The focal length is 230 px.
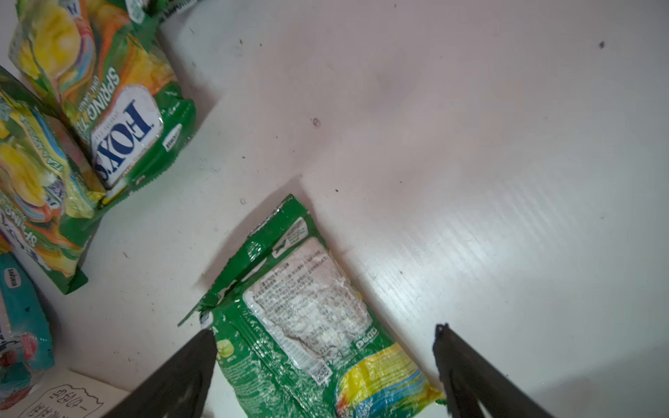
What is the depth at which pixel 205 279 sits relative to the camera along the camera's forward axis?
0.662 feet

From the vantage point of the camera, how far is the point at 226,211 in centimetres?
18.4

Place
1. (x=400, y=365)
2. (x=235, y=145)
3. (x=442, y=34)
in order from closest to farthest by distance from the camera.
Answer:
(x=442, y=34) < (x=400, y=365) < (x=235, y=145)

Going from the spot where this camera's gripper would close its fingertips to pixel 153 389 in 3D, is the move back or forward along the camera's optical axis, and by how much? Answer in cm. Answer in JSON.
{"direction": "back", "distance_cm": 2.9}

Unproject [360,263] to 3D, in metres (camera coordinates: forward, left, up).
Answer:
(0.163, -0.027, -0.036)

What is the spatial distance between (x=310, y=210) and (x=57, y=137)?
7.79 inches

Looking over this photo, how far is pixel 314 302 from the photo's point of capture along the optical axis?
147 millimetres

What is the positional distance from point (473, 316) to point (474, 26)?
0.516 feet

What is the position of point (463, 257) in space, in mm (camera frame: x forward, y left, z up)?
(145, -88, -28)

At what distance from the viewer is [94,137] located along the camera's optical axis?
172 mm

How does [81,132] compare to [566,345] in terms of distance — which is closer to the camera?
[566,345]

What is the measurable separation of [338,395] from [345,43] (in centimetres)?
20.3

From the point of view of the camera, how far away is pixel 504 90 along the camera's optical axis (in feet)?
0.41

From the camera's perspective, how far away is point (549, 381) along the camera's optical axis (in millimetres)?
143

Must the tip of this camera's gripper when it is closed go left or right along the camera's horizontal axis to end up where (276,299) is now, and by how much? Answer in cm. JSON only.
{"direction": "left", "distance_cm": 2.7}

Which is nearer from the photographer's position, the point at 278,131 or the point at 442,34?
the point at 442,34

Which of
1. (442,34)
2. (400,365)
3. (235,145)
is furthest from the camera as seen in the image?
(235,145)

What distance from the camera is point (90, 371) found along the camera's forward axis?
0.889ft

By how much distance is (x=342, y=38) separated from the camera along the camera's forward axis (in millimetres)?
140

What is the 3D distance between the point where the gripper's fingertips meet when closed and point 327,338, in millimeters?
60

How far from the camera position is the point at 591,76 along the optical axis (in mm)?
115

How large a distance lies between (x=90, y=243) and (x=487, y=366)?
323 mm

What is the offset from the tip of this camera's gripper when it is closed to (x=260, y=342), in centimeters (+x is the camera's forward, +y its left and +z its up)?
(5.2, 3.7, -2.8)

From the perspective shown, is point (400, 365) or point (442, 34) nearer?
point (442, 34)

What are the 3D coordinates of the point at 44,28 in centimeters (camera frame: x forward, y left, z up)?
(16.3, 19.2, 11.8)

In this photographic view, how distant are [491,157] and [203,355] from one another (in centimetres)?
16.6

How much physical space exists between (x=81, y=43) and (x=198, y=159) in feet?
0.33
